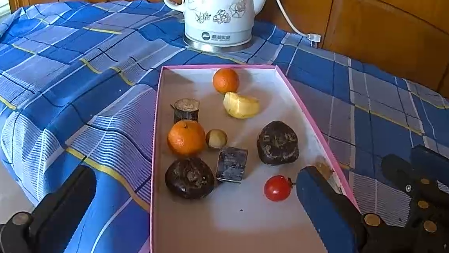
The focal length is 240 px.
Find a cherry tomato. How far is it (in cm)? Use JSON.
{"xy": [279, 186], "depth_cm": 20.4}
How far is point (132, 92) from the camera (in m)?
0.35
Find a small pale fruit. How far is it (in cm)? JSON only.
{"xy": [239, 106], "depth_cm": 30.1}
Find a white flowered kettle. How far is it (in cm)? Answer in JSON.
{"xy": [220, 7], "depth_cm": 42.7}
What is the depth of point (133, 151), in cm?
24.9
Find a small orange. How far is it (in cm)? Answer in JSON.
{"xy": [224, 79], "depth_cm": 33.6}
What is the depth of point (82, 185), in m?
0.09
